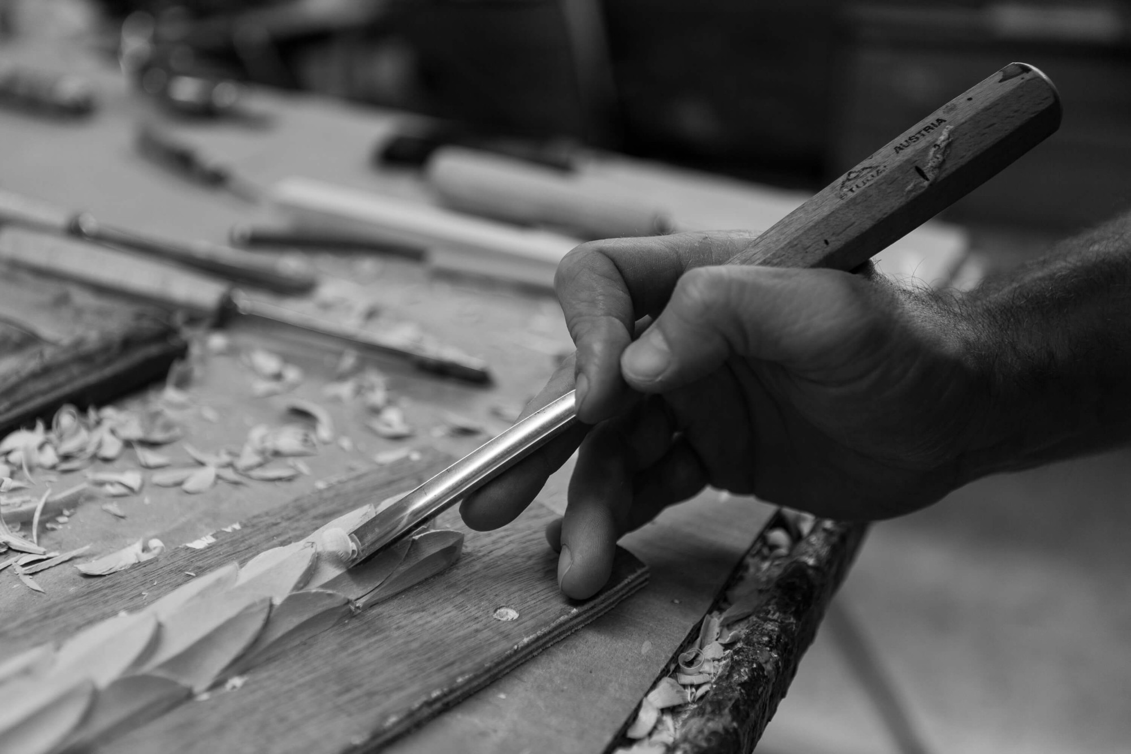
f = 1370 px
From the viewpoint of this photo, the wood chisel at [803, 244] is 400 mm away.
Seen from the camera, point [813, 476] lies at a depth of 473 mm.
The segment joining the wood chisel at [803, 244] and point [813, 476] has a length of 104 mm.
The distance between the lens and point [733, 404] is 476 mm.
The estimated depth of point [1023, 107] from the camera is 384 mm.
